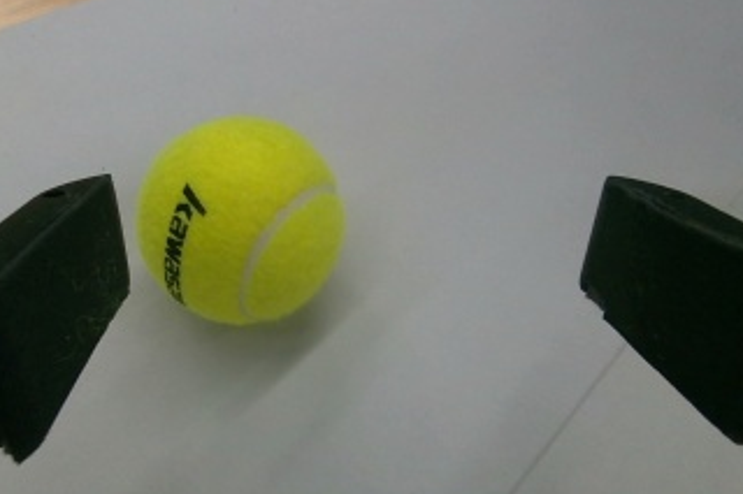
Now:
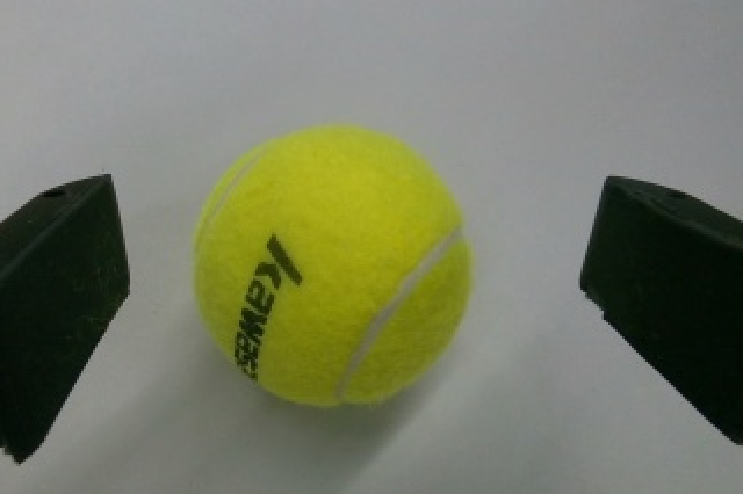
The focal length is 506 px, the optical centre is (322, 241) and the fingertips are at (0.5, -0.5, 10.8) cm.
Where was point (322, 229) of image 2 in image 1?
[220, 178]
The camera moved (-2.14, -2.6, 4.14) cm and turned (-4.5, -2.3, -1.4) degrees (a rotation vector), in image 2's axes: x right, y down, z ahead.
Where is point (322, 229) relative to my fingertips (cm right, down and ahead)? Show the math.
In image 1: (220, 178)
Lens distortion: small
With the camera's turn undone = (220, 178) rotated by (4.5, 2.3, 1.4) degrees = (242, 136)
Parallax in y = 136 - 229 = -93 px
Pixels from centre = 136 - 241 = -105 px
Depth = (focal length * move down - pixels from centre * move ahead) / parallax = (506 * (-2.6) - (-105) * 4.14) / (-93) = (-1315.6 - (-434.7)) / (-93) = -880.9 / (-93) = 9.5 cm
Right of the camera = (x - centre x) * depth / focal length = (322 - 322) * 9.5 / 506 = 0.0 cm
Down from the camera = (y - centre y) * depth / focal length = (229 - 241) * 9.5 / 506 = -0.2 cm
From the fingertips = (right, down, depth) - fingertips = (0.0, -0.2, 9.5) - (0.5, -0.5, 10.8) = (-0.5, 0.3, -1.3) cm
Between the fingers? yes
